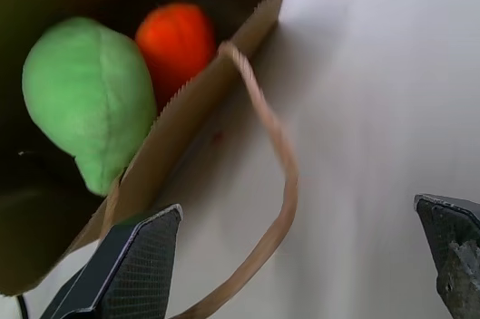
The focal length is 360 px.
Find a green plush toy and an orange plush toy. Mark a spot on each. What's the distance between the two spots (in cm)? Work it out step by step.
Green plush toy: pixel (87, 90), depth: about 15.5 cm
Orange plush toy: pixel (176, 43), depth: about 18.7 cm
Difference across the image: about 4.5 cm
Depth difference = 18.7 - 15.5 = 3.2 cm
Straight-line distance = sqrt(difference across the image^2 + depth difference^2) = sqrt(4.5^2 + 3.2^2) = 5.5 cm
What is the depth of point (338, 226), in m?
0.16
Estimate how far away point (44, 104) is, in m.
0.16
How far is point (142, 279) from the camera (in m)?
0.07
